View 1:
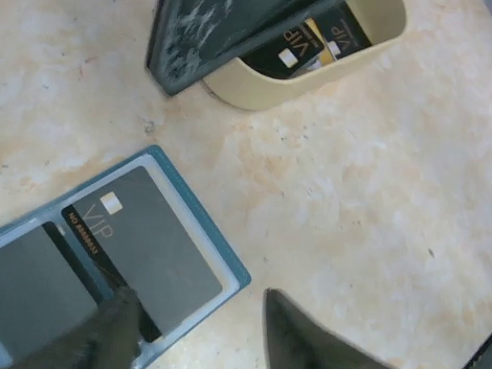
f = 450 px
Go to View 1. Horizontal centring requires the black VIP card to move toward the right.
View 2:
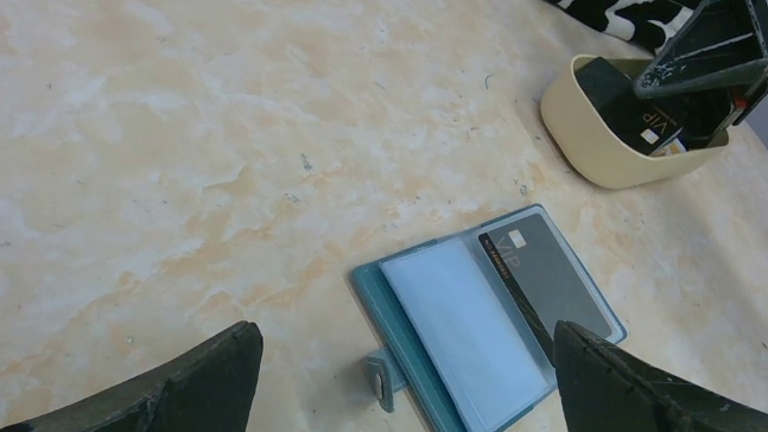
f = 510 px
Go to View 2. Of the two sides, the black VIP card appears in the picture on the right.
